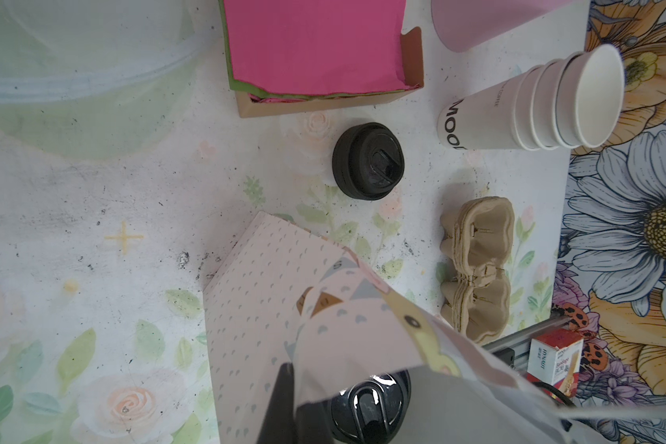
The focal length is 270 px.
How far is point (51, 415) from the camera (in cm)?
26.2
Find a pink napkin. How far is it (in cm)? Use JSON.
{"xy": [303, 46], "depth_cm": 26.3}
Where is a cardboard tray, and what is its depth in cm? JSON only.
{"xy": [251, 109], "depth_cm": 26.4}
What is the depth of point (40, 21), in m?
0.221
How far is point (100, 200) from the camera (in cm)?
25.4
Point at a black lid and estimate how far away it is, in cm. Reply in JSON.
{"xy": [366, 158], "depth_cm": 31.5}
